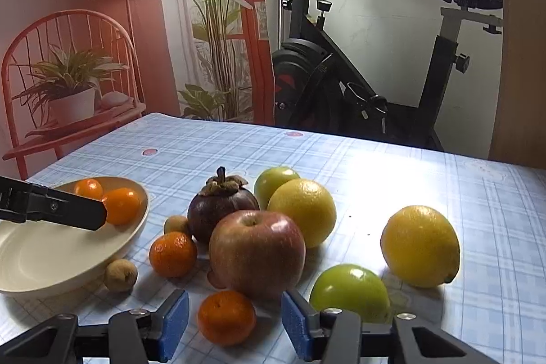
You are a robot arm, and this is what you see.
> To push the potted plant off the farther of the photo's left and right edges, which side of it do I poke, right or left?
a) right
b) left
b
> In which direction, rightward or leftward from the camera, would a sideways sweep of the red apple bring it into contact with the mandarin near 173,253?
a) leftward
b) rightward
a
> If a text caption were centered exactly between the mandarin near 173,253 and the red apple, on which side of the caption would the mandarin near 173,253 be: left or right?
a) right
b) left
b
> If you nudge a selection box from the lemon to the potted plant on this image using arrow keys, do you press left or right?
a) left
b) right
a
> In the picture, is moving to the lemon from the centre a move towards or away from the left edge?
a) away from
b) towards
a
